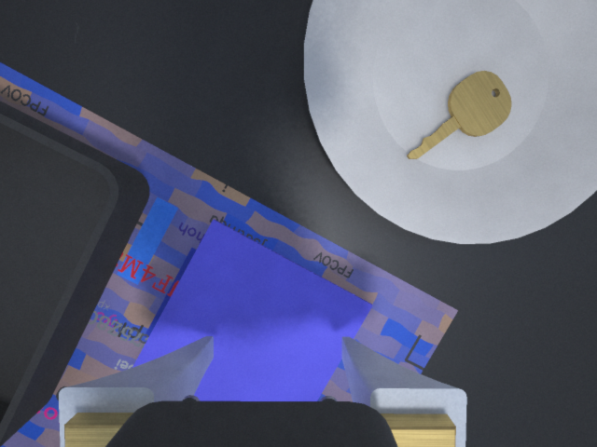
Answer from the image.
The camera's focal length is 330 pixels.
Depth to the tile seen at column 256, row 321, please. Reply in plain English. The depth at the tile seen at column 256, row 321 is 164 mm.
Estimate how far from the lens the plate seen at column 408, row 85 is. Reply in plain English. From where the picture was taken, the plate seen at column 408, row 85 is about 157 mm away.
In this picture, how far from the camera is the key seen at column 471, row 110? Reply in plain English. The depth of the key seen at column 471, row 110 is 156 mm.
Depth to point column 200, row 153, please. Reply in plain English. The estimated depth of point column 200, row 153 from the camera is 158 mm.
